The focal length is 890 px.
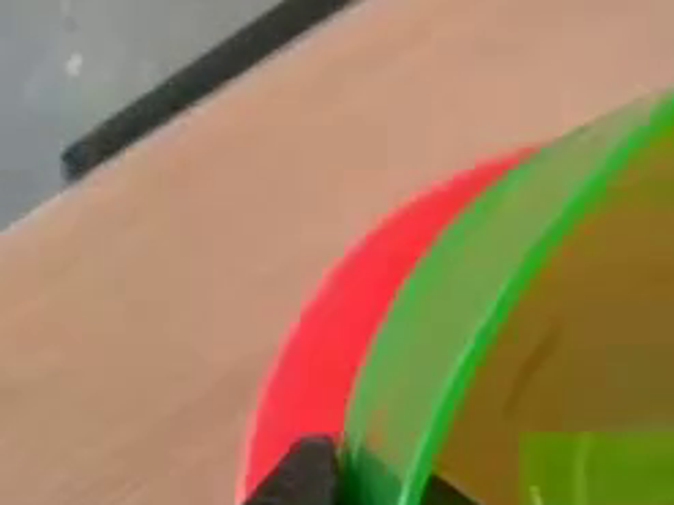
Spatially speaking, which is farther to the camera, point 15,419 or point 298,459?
point 15,419

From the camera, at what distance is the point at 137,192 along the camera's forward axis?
17.8cm

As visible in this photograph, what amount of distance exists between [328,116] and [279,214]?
23 mm

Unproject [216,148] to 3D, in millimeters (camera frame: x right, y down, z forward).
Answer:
(-25, -21, 181)

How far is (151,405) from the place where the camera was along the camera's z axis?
0.552ft

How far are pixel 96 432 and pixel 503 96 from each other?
10.5 centimetres

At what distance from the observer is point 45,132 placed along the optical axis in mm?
1192

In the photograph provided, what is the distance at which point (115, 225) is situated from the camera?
17.6 centimetres

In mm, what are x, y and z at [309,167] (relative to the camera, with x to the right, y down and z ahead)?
(-6, -17, 180)

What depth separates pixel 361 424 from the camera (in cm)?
10.2

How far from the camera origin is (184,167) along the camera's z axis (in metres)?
0.18

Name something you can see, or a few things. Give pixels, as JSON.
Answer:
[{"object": "orange-red bowl", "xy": [306, 367]}]

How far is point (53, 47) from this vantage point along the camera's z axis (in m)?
1.22

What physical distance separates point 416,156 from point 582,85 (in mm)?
37

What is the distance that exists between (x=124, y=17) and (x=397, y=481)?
1242mm

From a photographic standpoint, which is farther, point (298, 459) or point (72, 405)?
point (72, 405)

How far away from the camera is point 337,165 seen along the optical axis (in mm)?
181
